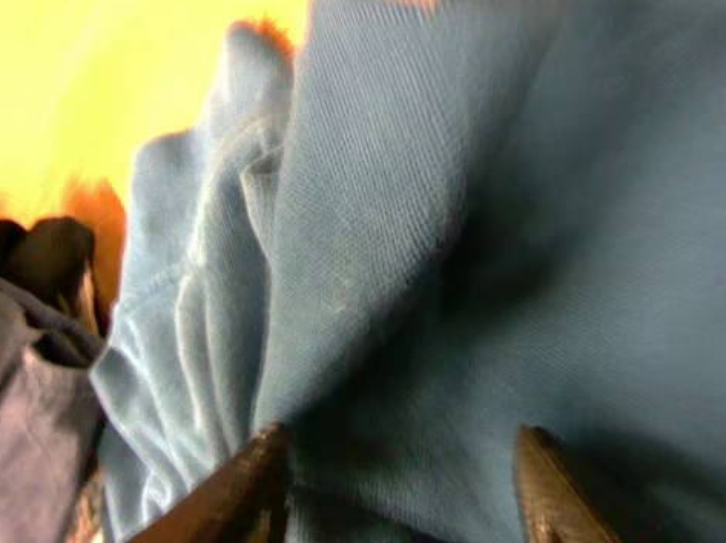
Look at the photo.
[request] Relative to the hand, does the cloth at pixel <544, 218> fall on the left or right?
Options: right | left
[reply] right
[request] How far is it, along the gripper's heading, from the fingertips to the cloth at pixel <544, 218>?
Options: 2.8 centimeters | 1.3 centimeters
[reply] 2.8 centimeters
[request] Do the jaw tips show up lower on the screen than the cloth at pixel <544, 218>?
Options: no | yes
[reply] yes
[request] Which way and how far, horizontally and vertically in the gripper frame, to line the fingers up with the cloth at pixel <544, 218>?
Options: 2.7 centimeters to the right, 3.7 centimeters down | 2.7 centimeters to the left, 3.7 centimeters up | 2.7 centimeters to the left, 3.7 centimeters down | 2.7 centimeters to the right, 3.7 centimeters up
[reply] 2.7 centimeters to the right, 3.7 centimeters up
